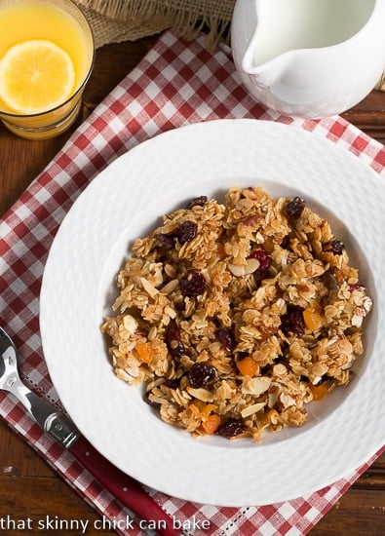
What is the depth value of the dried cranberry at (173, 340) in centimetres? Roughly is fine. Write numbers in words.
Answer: sixty-seven centimetres
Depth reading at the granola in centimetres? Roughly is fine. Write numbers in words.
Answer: sixty-eight centimetres
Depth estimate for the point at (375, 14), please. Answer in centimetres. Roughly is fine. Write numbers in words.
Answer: sixty-four centimetres
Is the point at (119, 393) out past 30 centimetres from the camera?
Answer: yes
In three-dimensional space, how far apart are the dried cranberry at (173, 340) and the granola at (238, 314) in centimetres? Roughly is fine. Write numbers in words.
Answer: four centimetres
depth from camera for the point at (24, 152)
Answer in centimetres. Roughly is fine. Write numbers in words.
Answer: seventy-five centimetres
